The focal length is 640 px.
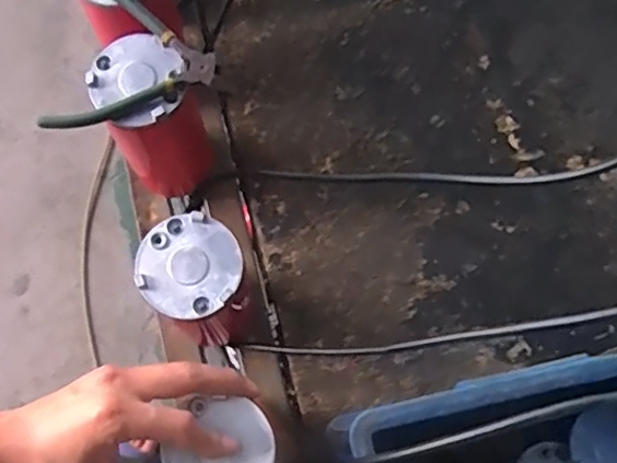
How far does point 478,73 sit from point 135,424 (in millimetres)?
530

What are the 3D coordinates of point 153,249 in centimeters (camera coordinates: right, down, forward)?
(-11.2, 1.3, 44.5)

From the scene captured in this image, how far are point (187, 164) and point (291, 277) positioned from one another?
155 mm

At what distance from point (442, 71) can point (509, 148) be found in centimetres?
10.6

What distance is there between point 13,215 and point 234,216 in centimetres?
103.9

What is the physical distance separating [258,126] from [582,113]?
335 mm

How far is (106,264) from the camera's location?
141.9 cm

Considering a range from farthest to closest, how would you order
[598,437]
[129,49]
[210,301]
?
[598,437]
[129,49]
[210,301]

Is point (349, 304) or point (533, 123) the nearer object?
point (349, 304)

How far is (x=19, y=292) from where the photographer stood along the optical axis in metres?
1.393

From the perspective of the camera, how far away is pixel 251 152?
0.659 meters

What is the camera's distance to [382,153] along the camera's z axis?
0.676 m

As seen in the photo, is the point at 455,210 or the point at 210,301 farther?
the point at 455,210

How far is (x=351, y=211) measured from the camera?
650mm

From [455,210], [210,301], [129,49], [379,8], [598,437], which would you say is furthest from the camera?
[379,8]

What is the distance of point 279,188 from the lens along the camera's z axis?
0.651 m

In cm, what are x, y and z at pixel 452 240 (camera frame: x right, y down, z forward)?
(13.7, 1.1, 65.5)

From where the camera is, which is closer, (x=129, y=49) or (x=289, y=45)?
(x=129, y=49)

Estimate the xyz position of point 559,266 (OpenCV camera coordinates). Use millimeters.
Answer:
(237, 36, 653)

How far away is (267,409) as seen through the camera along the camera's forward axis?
586 millimetres

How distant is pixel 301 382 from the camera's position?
594 millimetres

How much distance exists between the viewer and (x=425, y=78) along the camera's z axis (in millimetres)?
707

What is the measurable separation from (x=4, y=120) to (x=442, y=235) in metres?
1.211
